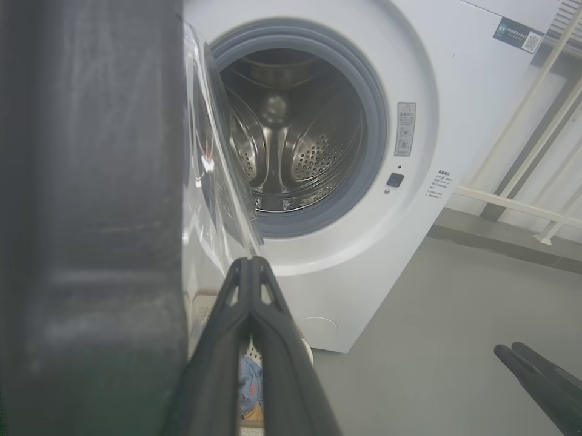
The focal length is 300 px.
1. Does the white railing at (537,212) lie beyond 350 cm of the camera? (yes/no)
no
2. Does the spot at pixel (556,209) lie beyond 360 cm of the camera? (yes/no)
no
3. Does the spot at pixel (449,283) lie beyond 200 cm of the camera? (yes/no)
no
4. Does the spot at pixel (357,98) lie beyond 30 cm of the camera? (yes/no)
yes
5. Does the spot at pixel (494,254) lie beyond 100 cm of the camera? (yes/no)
yes
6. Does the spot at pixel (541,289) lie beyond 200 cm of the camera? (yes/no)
no
